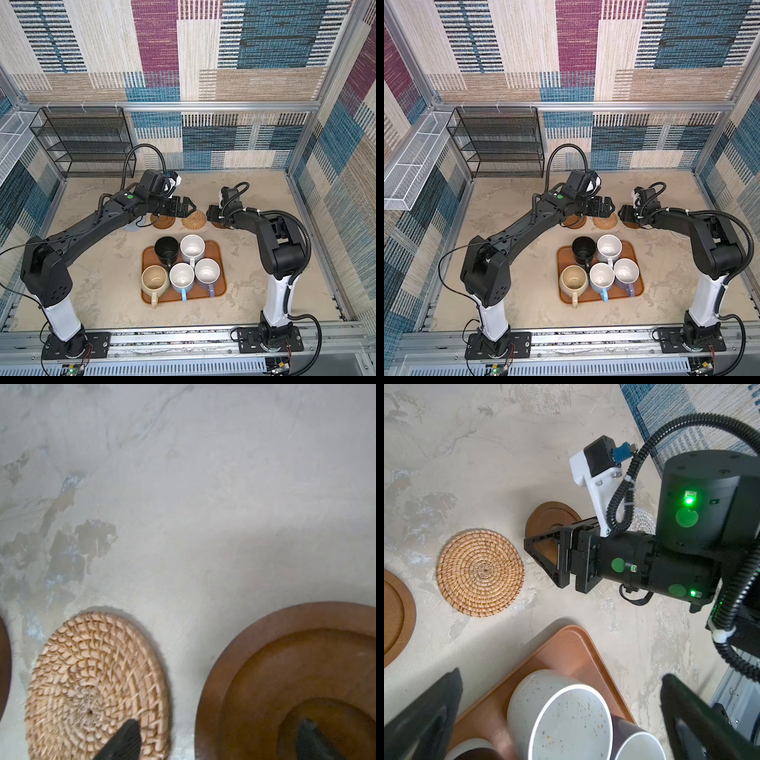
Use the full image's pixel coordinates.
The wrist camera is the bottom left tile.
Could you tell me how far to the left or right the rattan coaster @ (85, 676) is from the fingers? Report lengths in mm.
76 millimeters left
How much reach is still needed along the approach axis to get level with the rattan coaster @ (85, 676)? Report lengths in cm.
~4.8 centimeters
